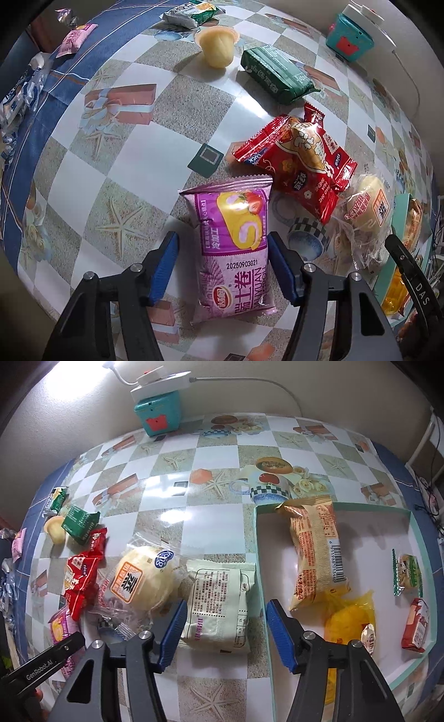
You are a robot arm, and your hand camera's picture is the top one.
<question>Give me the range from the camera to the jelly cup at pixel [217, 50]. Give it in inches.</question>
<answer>I'd estimate 4.8 in.</answer>
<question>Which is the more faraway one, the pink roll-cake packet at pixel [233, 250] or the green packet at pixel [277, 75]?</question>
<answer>My answer is the green packet.</answer>
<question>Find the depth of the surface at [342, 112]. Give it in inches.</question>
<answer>About 6.4 in from the camera.</answer>
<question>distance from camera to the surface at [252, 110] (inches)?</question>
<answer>Depth: 5.7 in.</answer>
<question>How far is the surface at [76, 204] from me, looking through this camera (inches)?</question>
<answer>Roughly 4.5 in.</answer>
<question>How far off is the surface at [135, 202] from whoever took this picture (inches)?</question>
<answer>It's roughly 4.8 in from the lens.</answer>
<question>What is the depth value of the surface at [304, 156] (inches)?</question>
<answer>Its depth is about 4.2 in.</answer>
